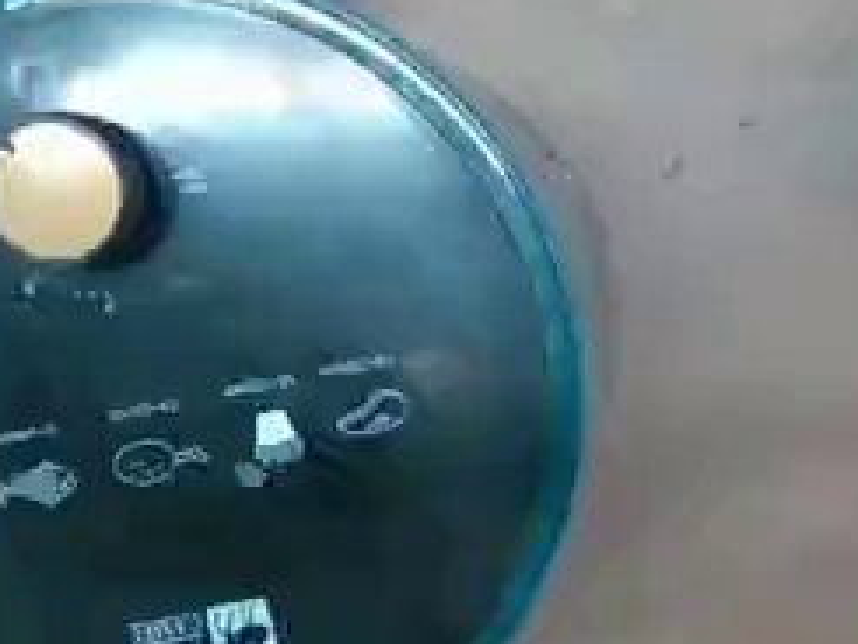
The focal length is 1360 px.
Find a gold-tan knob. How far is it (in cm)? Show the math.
Location: (61, 194)
Edge pixels: (3, 136), (109, 242)
Size in the image = sqrt((109 - 3)^2 + (242 - 136)^2) = 150 px
Real size ≈ 3.3 cm
Depth = focal length * real size / size in the image = 1360 * 3.3 / 150 = 29.9 cm
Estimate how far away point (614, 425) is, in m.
0.591
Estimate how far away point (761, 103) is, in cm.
56.6
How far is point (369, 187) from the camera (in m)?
0.320
